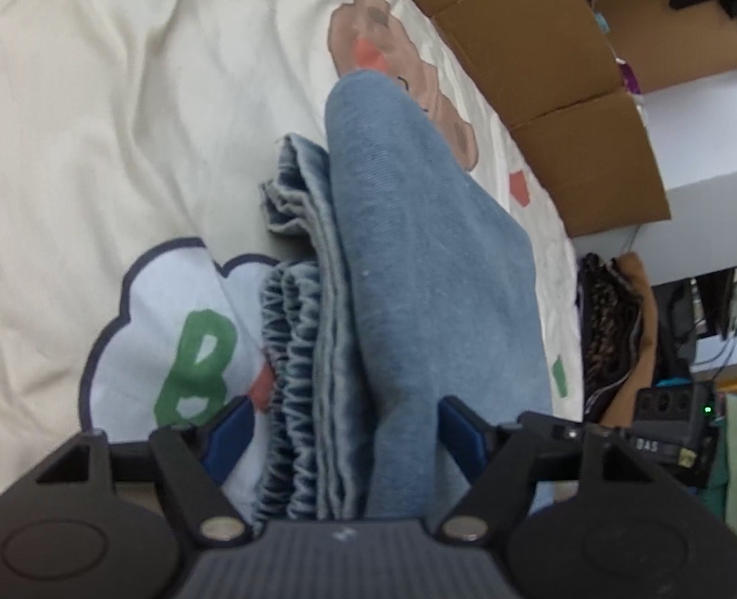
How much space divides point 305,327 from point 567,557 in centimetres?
10.7

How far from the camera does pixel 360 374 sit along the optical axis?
12.9 centimetres

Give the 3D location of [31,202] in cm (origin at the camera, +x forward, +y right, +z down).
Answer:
(9.0, -10.1, -3.0)

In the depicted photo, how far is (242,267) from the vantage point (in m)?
0.150

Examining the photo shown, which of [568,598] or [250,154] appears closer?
[568,598]

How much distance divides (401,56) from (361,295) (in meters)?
0.258

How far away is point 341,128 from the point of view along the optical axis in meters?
0.140

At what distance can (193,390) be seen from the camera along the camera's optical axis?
123mm

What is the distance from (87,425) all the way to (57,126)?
0.097m

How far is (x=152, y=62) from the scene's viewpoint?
124 mm

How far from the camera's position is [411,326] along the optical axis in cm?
12.6

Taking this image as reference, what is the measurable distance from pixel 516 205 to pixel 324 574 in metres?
0.448

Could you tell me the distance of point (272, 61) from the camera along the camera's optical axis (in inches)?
7.08

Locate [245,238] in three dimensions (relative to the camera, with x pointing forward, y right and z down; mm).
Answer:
(154, -48, -24)

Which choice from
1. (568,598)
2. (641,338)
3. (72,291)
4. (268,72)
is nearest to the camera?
(568,598)

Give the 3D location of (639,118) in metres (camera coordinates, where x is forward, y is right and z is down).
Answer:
(0.411, 0.358, -0.236)

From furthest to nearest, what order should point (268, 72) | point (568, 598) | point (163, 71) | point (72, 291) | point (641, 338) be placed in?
point (641, 338), point (268, 72), point (163, 71), point (72, 291), point (568, 598)

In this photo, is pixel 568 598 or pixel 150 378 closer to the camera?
pixel 568 598

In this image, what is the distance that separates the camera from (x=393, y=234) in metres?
0.131

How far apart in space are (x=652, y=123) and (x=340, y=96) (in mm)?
734

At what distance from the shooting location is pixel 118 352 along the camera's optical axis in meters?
0.106

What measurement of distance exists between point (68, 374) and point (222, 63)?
0.145 m

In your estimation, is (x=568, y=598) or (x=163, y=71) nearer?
(x=568, y=598)
